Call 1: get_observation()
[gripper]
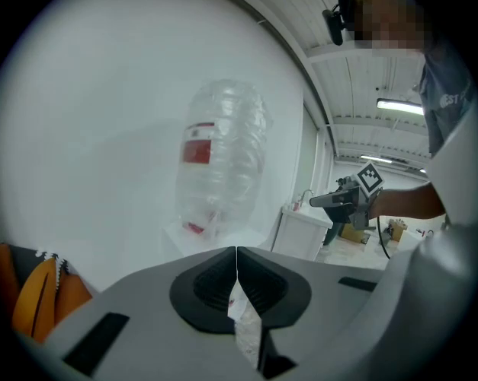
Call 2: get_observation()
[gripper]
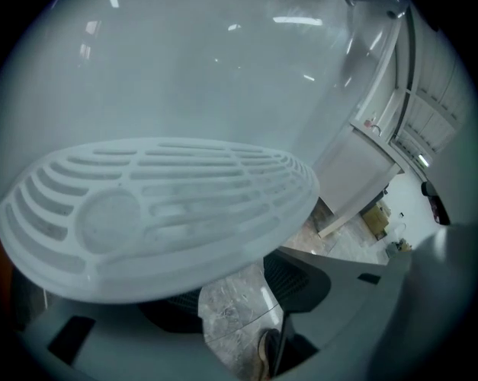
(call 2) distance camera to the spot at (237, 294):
0.370 metres
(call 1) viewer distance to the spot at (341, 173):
3.313 metres
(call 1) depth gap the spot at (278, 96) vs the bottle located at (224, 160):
0.541 metres
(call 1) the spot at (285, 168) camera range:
1.062 metres
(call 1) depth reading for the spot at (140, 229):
0.359 metres
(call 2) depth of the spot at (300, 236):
0.706 metres
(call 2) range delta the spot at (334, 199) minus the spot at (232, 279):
0.327 metres
